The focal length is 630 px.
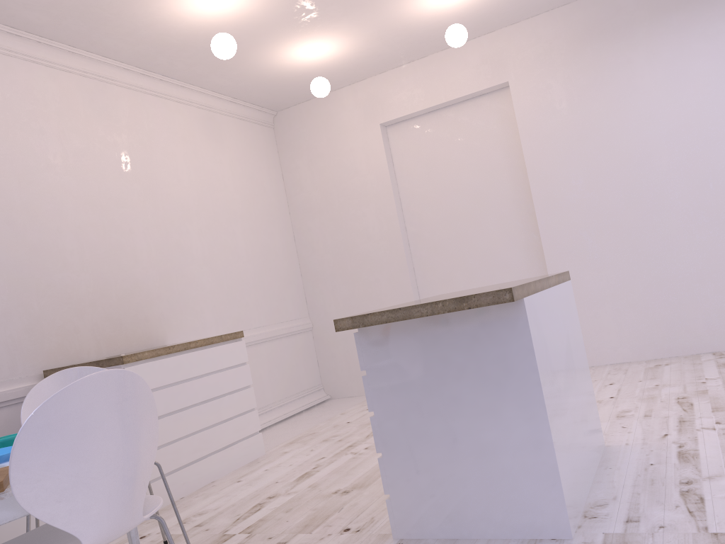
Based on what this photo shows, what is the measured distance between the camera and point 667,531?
1966mm

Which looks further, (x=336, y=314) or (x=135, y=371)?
(x=336, y=314)

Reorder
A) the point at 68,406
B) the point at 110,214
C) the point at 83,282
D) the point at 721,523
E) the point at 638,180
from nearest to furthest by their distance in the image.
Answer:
the point at 68,406
the point at 721,523
the point at 83,282
the point at 110,214
the point at 638,180

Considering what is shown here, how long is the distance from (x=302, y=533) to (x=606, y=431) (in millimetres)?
1628

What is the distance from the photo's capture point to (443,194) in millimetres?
5776

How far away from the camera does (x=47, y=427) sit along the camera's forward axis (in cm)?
142

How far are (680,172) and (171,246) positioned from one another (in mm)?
3917

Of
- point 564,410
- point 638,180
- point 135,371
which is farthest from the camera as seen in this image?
point 638,180

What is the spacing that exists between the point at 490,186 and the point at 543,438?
3784mm

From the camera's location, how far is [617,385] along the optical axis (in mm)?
4234

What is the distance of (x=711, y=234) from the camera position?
4710mm

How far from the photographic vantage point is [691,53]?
15.5 feet

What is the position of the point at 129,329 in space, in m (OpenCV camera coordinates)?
(-1.59, 0.39, 4.29)

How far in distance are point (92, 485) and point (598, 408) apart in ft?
9.94

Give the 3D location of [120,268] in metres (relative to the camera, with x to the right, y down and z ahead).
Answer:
(-1.67, -0.03, 4.31)

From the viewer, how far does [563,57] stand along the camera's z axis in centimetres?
512

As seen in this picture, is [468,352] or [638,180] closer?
[468,352]

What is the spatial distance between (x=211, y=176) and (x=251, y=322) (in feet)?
4.30

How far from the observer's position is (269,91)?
18.9 ft

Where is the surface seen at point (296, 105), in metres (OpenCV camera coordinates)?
(-0.66, -1.67, 6.28)

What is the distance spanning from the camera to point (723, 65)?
4620 mm

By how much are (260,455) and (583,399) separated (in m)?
2.30

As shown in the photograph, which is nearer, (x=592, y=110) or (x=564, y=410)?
(x=564, y=410)
